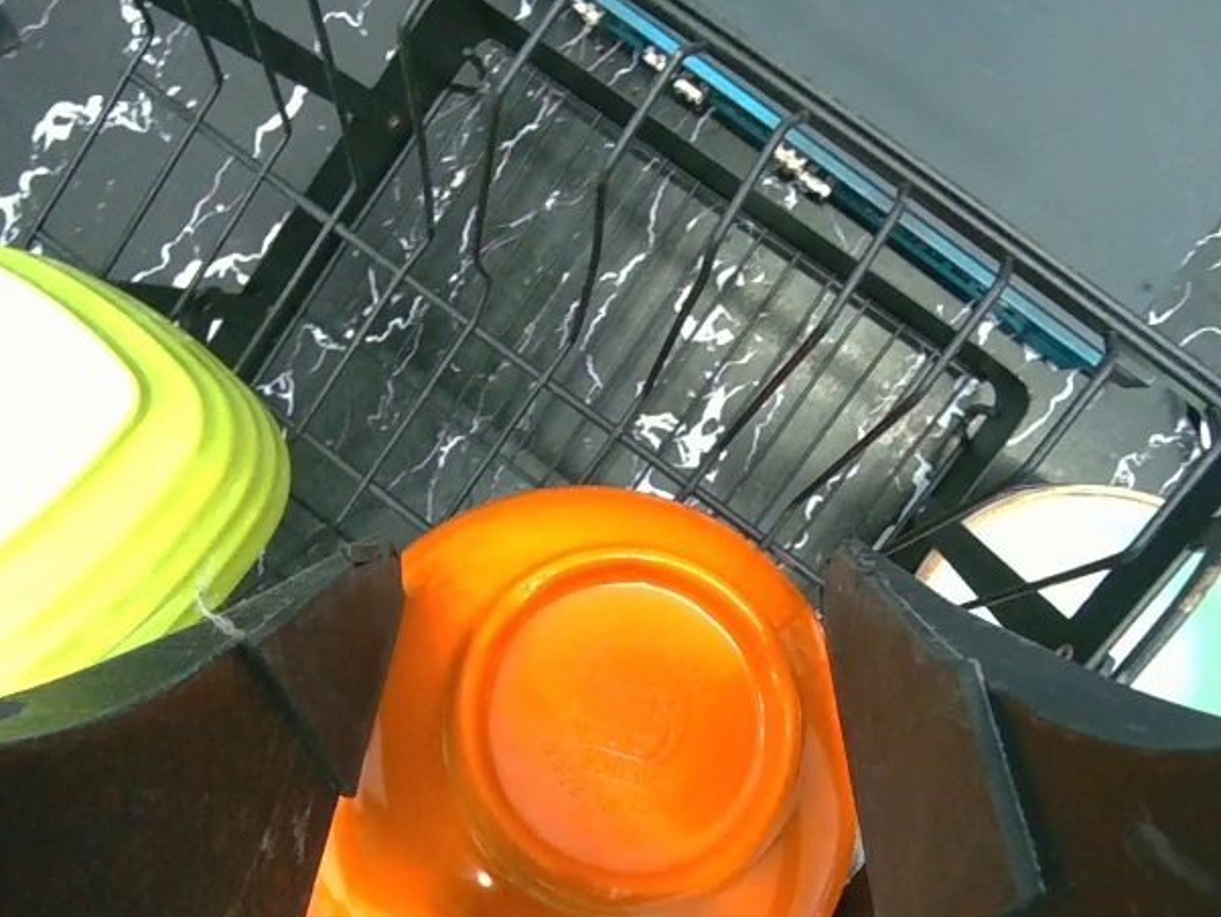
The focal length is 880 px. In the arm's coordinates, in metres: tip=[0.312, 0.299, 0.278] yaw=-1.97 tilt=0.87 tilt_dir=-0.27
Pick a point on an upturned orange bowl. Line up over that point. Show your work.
Upturned orange bowl: at (603, 729)
Spot straight below the gripper: (606, 557)
Gap right in the image ≈ 0.002 m
Gap up in the image ≈ -0.024 m
Image right, in the arm's axes = (cos(yaw), sin(yaw)) = (cos(-1.97), sin(-1.97)) = (-0.389, -0.921)
Image up, in the arm's axes = (-sin(yaw), cos(yaw)) = (0.921, -0.389)
Move = gap right × image right + gap up × image up = 0.002 × (-0.389, -0.921) + (-0.024) × (0.921, -0.389) = (-0.023, 0.007) m
Goal = tip + move = (0.312, 0.299) + (-0.023, 0.007) = (0.289, 0.306) m
Length of the move = √((-0.023)² + 0.007²) = 0.024 m
Lined up before the move (within 0.02 m)? 0.024 ≥ 0.02, so no
